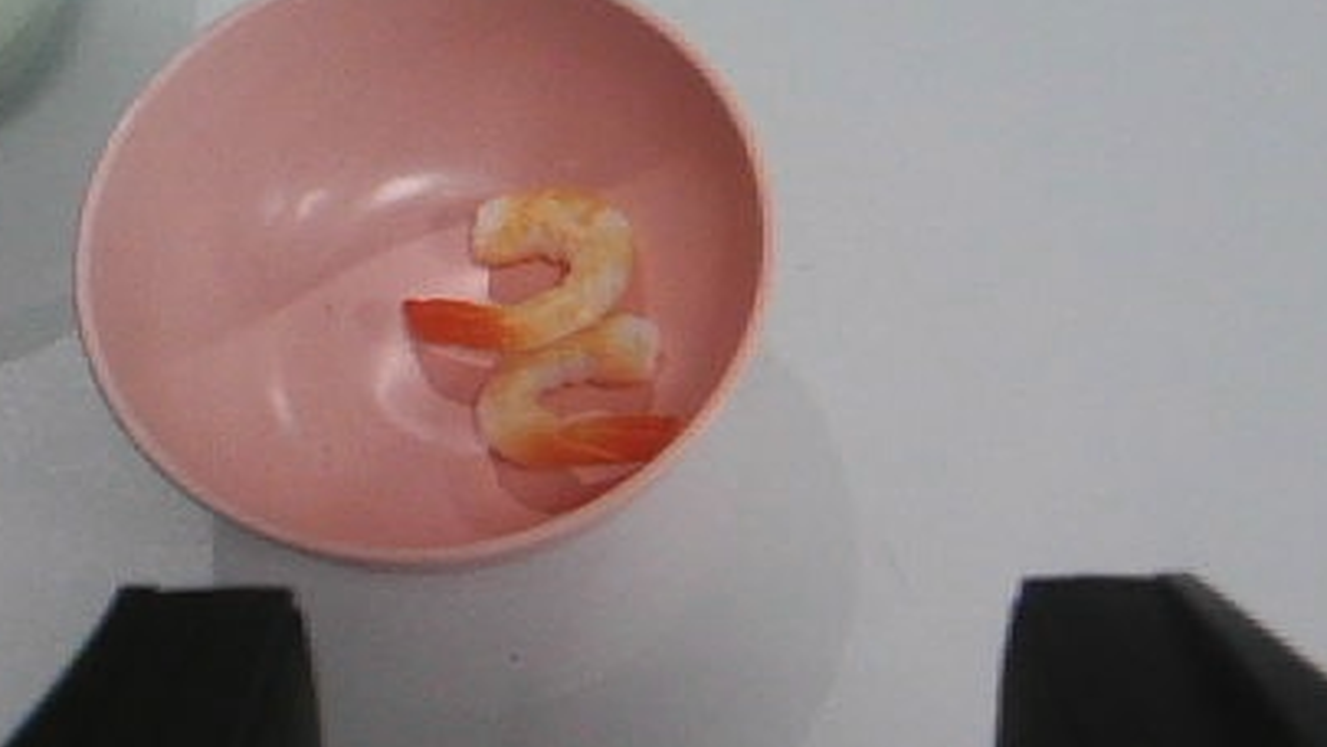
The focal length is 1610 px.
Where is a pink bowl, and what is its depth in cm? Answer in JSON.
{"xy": [293, 175], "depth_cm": 35.9}
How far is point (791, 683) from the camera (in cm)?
33.2
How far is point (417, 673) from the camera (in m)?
0.34
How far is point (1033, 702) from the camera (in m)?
0.10
